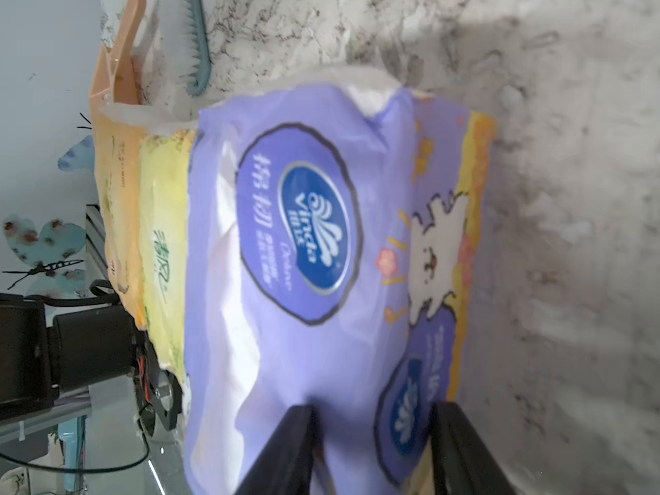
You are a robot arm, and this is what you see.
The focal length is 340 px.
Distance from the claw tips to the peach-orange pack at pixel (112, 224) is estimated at 21.1 centimetres.
